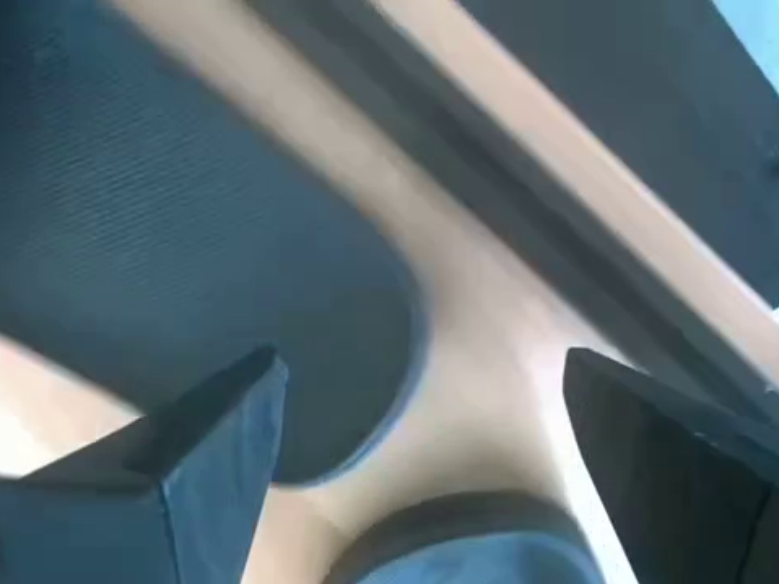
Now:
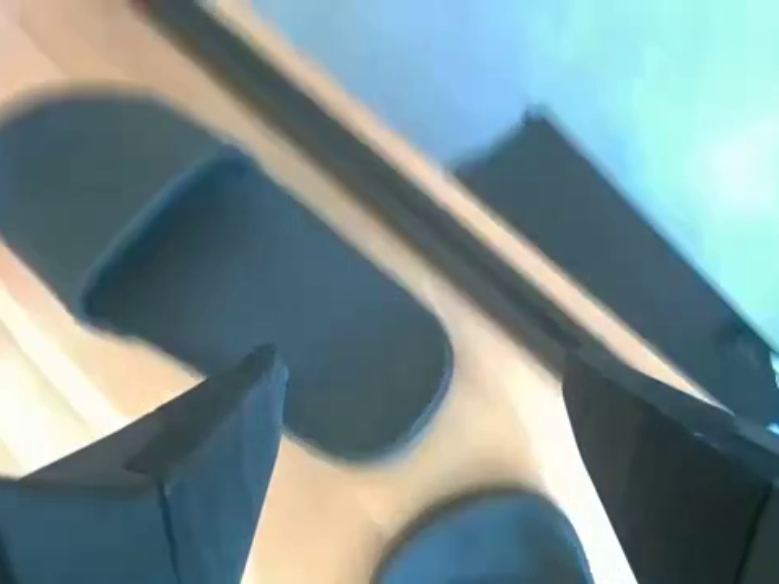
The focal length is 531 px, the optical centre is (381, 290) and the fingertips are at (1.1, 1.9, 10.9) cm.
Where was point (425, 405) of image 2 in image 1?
[397, 391]
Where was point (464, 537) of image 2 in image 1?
[444, 548]
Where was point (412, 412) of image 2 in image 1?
[384, 401]
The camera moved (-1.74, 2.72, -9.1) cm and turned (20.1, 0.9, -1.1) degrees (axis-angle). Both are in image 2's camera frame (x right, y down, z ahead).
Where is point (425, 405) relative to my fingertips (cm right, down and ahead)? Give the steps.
Match in image 1: (397, 391)
Lens distortion: small
With the camera's turn undone = (397, 391) rotated by (-20.1, -0.9, 1.1) degrees = (386, 608)
Parallax in y = 608 - 405 = 203 px
Pixels from centre = 608 - 290 = 318 px
Depth = (focal length × move down - pixels from centre × move ahead) / parallax = (531 × 2.72 - 318 × (-9.1)) / 203 = (1444.32 - (-2893.8)) / 203 = 4338.12 / 203 = 21.4 cm
Right of the camera = (x - centre x) × depth / focal length = (425 - 381) × 21.4 / 531 = 1.8 cm
Down from the camera = (y - centre y) × depth / focal length = (405 - 290) × 21.4 / 531 = 4.6 cm
Offset = (right, down, depth) - fingertips = (1.8, 4.6, 21.4) - (1.1, 1.9, 10.9) = (0.7, 2.7, 10.5) cm
Is that point where the fingertips would close? no
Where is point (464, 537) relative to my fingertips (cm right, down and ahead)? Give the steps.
Match in image 1: (444, 548)
Lens distortion: small
With the camera's turn undone = (444, 548) rotated by (-20.1, -0.9, 1.1) degrees = (444, 841)
Parallax in y = 841 - 537 = 304 px
Pixels from centre = 841 - 290 = 551 px
Depth = (focal length × move down - pixels from centre × move ahead) / parallax = (531 × 2.72 - 551 × (-9.1)) / 304 = (1444.32 - (-5014.1)) / 304 = 6458.42 / 304 = 21.2 cm
Right of the camera = (x - centre x) × depth / focal length = (464 - 381) × 21.2 / 531 = 3.3 cm
Down from the camera = (y - centre y) × depth / focal length = (537 - 290) × 21.2 / 531 = 9.9 cm
Offset = (right, down, depth) - fingertips = (3.3, 9.9, 21.2) - (1.1, 1.9, 10.9) = (2.2, 8.0, 10.3) cm
Is that point where the fingertips would close? no
